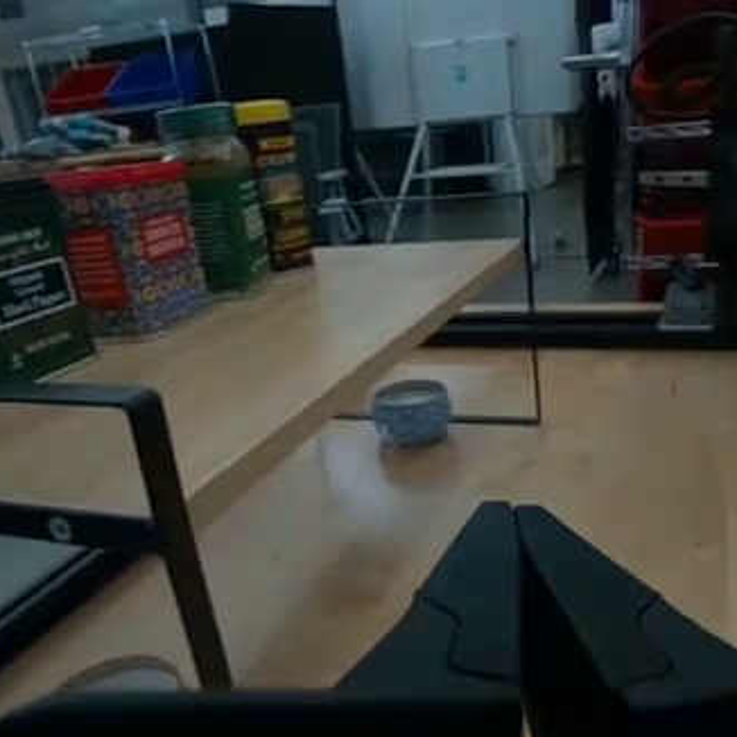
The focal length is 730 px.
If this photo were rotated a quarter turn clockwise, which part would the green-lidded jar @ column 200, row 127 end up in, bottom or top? top
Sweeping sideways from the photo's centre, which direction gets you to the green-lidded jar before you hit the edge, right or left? left
